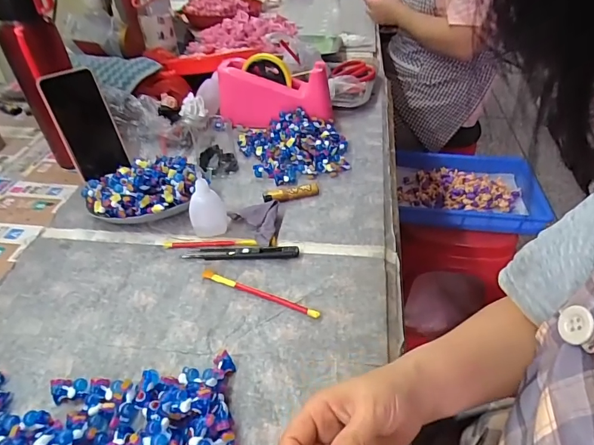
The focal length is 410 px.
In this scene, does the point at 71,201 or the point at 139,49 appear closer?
the point at 71,201

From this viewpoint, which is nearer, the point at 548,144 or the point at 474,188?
the point at 474,188

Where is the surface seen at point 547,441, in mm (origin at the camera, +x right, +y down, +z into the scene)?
(147, 128, 242)

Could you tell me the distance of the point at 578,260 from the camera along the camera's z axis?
0.284 meters

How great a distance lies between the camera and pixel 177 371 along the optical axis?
1.287ft

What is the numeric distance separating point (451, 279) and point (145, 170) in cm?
89.5

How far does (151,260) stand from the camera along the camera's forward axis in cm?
50.9

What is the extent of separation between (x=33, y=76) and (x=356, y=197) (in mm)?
502

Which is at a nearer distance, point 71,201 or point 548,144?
point 71,201

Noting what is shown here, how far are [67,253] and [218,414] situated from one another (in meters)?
0.315

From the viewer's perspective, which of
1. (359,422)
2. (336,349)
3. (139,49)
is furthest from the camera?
(139,49)

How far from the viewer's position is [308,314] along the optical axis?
17.06 inches

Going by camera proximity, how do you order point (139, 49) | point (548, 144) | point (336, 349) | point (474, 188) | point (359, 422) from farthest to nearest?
point (548, 144)
point (474, 188)
point (139, 49)
point (336, 349)
point (359, 422)

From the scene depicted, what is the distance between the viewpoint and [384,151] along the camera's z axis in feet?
2.245

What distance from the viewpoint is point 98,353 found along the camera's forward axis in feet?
1.354

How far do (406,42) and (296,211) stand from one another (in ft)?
2.770

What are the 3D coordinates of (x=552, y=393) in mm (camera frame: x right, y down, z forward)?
(153, 103, 248)

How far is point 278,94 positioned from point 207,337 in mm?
469

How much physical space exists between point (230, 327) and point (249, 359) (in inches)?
1.76

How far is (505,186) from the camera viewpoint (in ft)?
3.535

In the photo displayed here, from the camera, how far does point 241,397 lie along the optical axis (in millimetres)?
373

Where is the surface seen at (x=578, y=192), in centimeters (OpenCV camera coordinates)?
(131.6, -14.1, 193.8)

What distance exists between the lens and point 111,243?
54.2 cm
